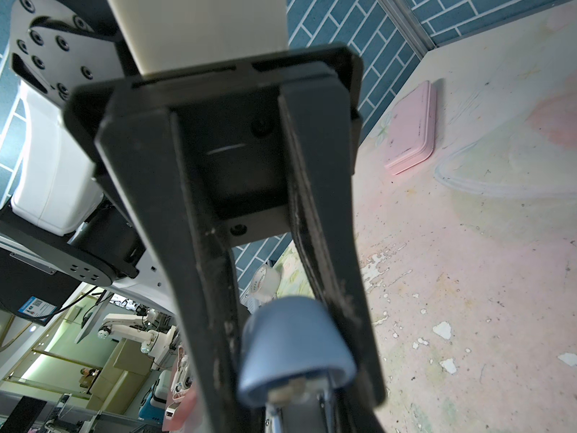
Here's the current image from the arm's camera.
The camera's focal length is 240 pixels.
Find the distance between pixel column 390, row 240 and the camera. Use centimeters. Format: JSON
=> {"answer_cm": 41}
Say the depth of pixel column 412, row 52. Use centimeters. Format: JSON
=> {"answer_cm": 68}
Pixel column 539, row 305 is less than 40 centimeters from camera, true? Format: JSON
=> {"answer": true}
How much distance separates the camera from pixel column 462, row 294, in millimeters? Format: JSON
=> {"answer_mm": 277}
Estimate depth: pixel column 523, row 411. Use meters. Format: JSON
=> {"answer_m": 0.19}
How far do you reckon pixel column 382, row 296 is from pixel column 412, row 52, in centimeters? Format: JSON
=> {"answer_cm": 66}
